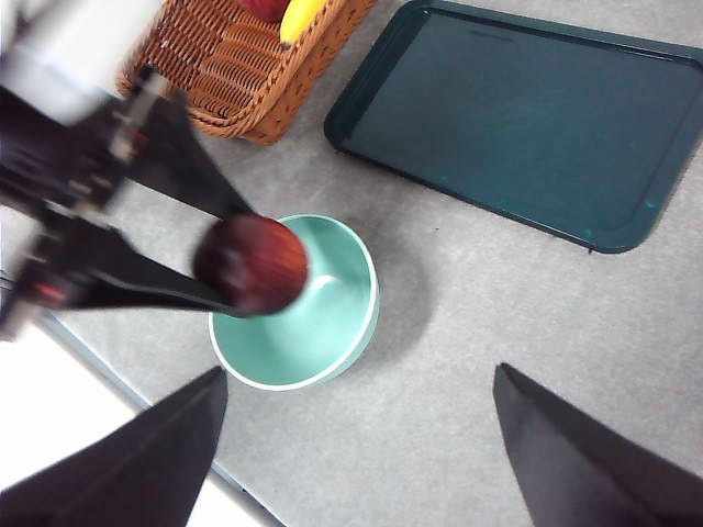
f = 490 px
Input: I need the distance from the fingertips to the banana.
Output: From the end effector fingertips to the banana it is 15.1 in.
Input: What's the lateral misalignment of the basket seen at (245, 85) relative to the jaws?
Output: Centering the tool tip on the basket calls for a sideways translation of 4.4 in to the left.
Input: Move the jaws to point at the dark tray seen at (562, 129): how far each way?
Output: To center the dark tray on the tool axis, the gripper moves 5.7 in to the right and 1.3 in up.
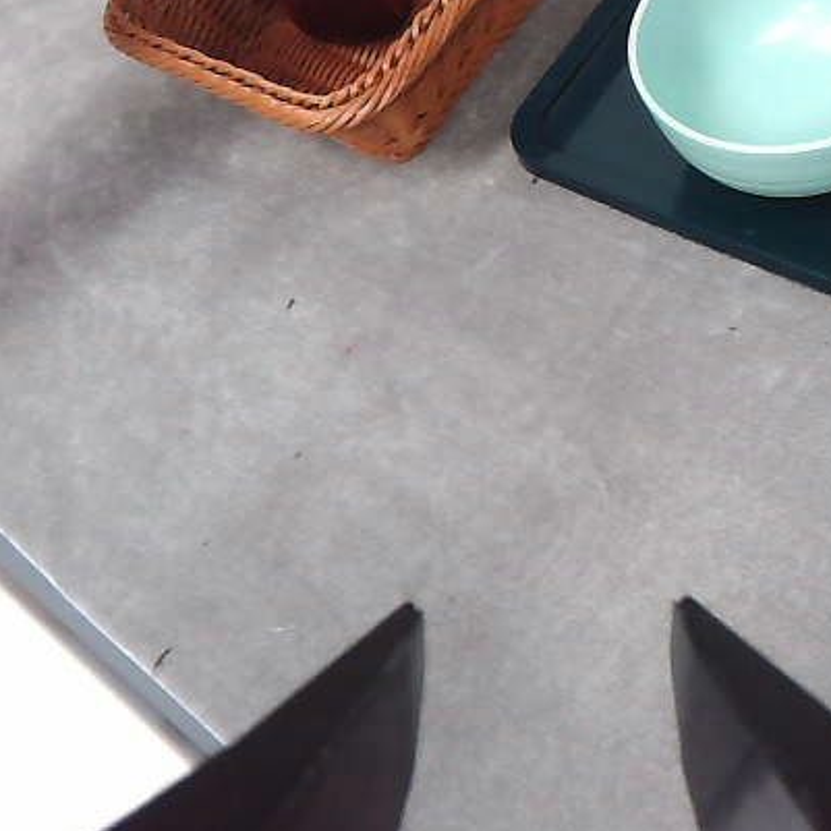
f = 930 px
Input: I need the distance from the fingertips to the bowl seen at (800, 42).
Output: From the end effector fingertips to the bowl it is 12.9 in.
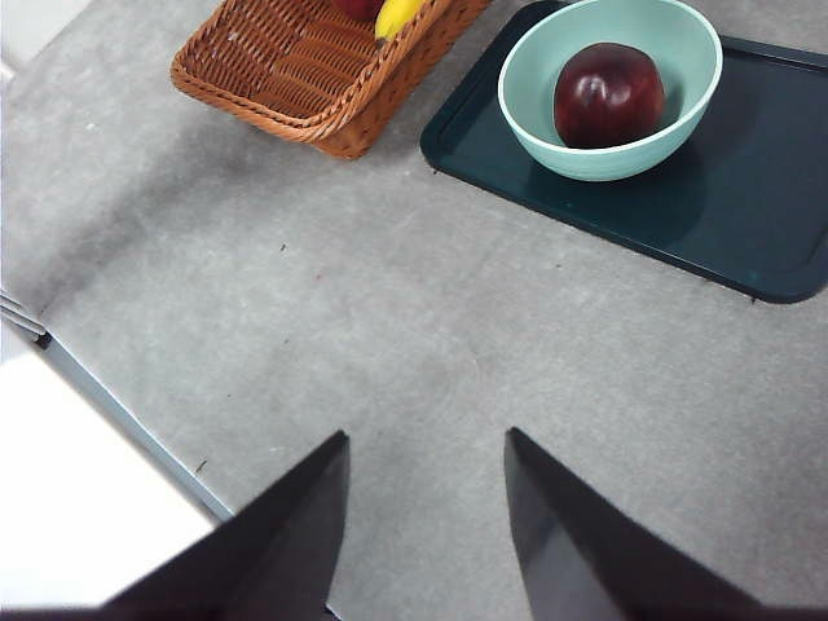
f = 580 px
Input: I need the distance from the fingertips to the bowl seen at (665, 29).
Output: From the end effector fingertips to the bowl it is 12.6 in.
